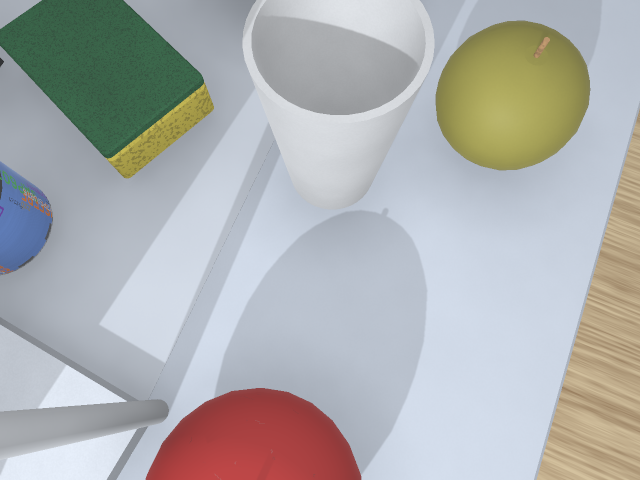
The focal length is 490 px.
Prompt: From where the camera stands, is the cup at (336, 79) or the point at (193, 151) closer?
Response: cup at (336, 79)

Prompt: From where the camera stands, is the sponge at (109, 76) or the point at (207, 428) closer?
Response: point at (207, 428)

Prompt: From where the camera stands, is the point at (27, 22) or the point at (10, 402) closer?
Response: point at (10, 402)

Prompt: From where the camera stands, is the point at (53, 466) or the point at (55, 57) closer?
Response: point at (53, 466)

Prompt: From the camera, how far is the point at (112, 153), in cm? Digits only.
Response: 23.8

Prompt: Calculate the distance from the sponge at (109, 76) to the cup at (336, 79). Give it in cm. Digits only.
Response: 11.6

